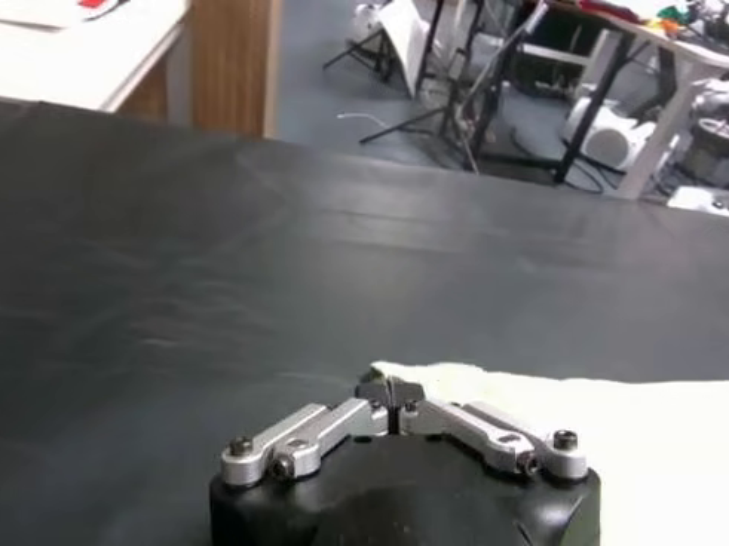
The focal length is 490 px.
Estimate the real-world distance between the surface at [34, 158] and the surface at [67, 193].

approximately 40 mm

Depth of the surface at [232, 71] from the viewer?

approximately 813 mm

Estimate the camera's range to the surface at [89, 382].

approximately 184 mm

Which is the far one, the surface at [9, 86] or the surface at [140, 491]?

the surface at [9, 86]

Tell me if the surface at [69, 494] is nearer to the camera than 80 mm. Answer yes or no.

no

What's the spatial distance between the surface at [140, 491] and the surface at [69, 494]?

approximately 21 mm

